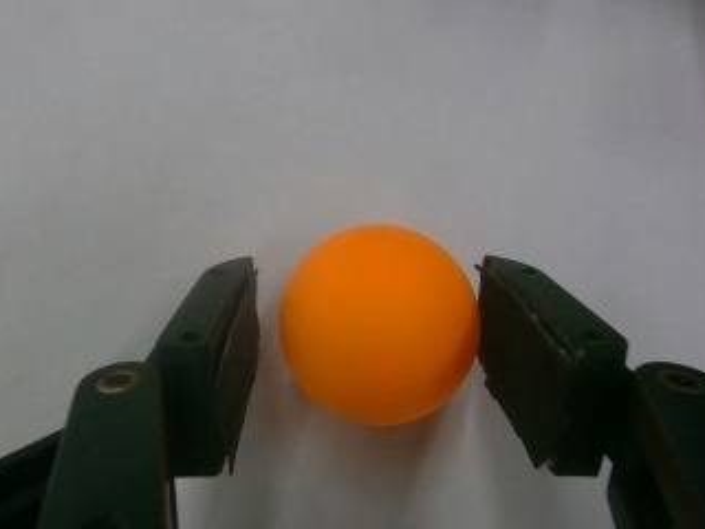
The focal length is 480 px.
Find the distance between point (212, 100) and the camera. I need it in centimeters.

approximately 15.6 cm

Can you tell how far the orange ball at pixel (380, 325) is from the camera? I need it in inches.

approximately 3.4 in

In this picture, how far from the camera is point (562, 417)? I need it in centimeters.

approximately 7.1 cm

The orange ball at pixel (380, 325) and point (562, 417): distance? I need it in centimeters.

approximately 3.2 cm

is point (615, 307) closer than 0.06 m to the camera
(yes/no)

no

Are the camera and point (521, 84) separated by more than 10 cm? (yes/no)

yes

